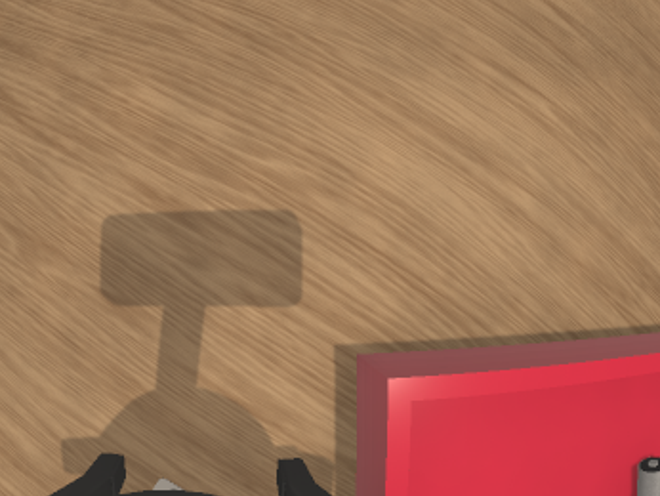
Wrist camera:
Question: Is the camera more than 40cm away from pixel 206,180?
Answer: no

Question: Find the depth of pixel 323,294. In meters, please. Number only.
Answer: 0.178

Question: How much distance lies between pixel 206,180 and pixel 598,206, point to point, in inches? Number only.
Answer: 7.5

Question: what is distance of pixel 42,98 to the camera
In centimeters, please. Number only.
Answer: 17.9

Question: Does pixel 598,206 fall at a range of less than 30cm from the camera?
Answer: yes

